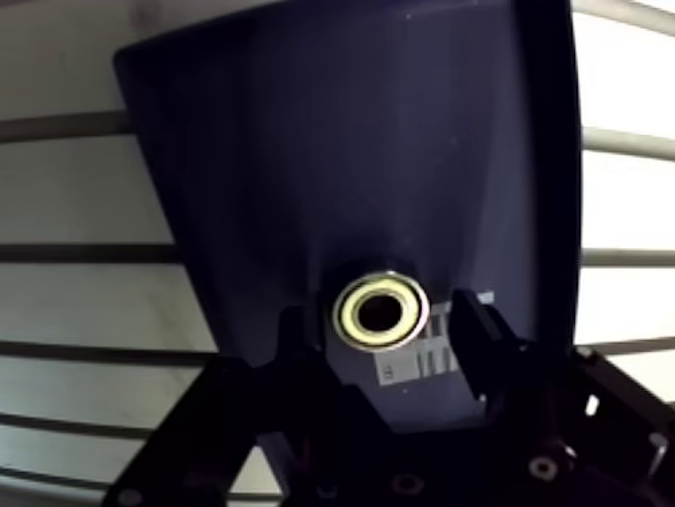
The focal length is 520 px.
In this image, is the surface at (398, 150) over 0.2 metres away from the camera? Write 1 for yes and 0 for no. 0
Ranking the surface at (431, 282) and the surface at (68, 89) by distance from the camera, which comes out farther? the surface at (431, 282)
How far from the camera would you say the surface at (437, 171) is? about 0.169 metres
